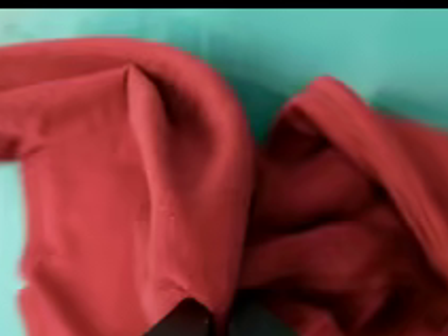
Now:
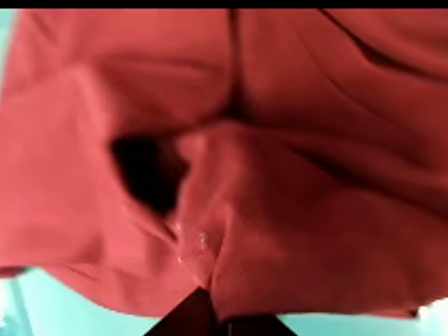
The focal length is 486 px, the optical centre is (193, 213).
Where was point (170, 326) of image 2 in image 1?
on the gripper
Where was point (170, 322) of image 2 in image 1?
on the gripper
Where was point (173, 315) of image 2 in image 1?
on the gripper
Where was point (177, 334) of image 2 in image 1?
on the gripper
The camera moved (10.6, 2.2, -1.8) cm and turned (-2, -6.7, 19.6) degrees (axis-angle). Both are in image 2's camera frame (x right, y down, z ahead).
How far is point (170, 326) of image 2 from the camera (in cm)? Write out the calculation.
Same point in image 1: it moves with the camera, so can't triangulate
Estimated depth ≈ 12.4 cm
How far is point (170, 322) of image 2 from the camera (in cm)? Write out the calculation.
Same point in image 1: it moves with the camera, so can't triangulate
Estimated depth ≈ 12.7 cm
